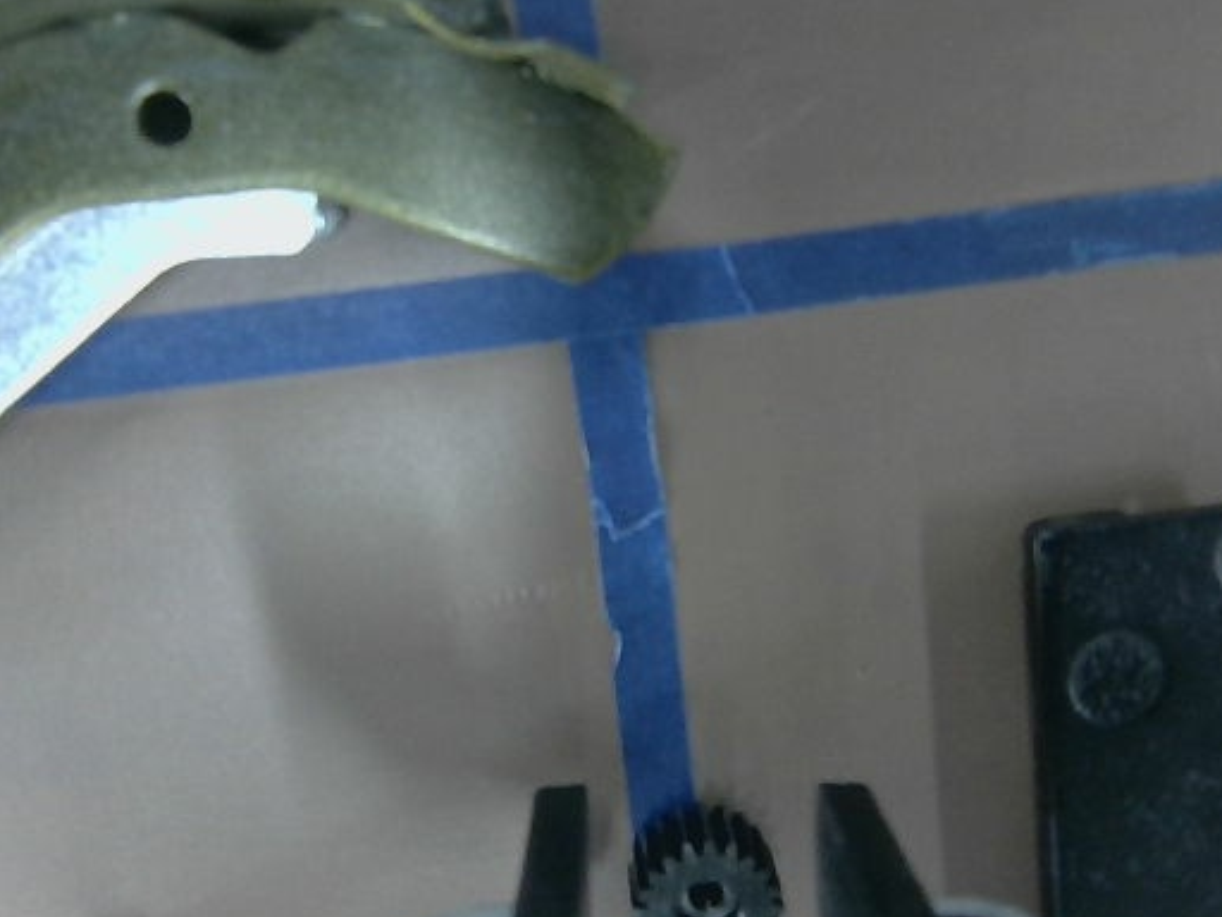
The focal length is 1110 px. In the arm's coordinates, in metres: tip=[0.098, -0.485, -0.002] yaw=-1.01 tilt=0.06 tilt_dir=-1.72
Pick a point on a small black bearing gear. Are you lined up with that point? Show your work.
Small black bearing gear: at (702, 901)
Spot straight below the gripper: (700, 852)
Error right in the picture ≈ -0.001 m
Error up in the picture ≈ -0.005 m
Picture right, in the arm's axes = (cos(yaw), sin(yaw)) = (cos(-1.01), sin(-1.01)) = (0.532, -0.847)
Picture up, in the arm's axes = (-sin(yaw), cos(yaw)) = (0.847, 0.532)
Move = error right × picture right + error up × picture up = -0.001 × (0.532, -0.847) + (-0.005) × (0.847, 0.532) = (-0.005, -0.002) m
Target = tip + move = (0.098, -0.485) + (-0.005, -0.002) = (0.093, -0.487) m
Length of the move = √((-0.005)² + (-0.002)²) = 0.005 m
Lined up (within 0.02 m)? 0.005 < 0.02, so yes
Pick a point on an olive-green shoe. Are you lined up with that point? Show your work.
Olive-green shoe: at (206, 94)
Spot straight below the gripper: (700, 852)
Error right in the picture ≈ -0.057 m
Error up in the picture ≈ 0.103 m
Picture right, in the arm's axes = (cos(yaw), sin(yaw)) = (cos(-1.01), sin(-1.01)) = (0.532, -0.847)
Picture up, in the arm's axes = (-sin(yaw), cos(yaw)) = (0.847, 0.532)
Move = error right × picture right + error up × picture up = -0.057 × (0.532, -0.847) + 0.103 × (0.847, 0.532) = (0.057, 0.103) m
Target = tip + move = (0.098, -0.485) + (0.057, 0.103) = (0.155, -0.382) m
Length of the move = √(0.057² + 0.103²) = 0.118 m
Lined up (within 0.02 m)? 0.118 ≥ 0.02, so no
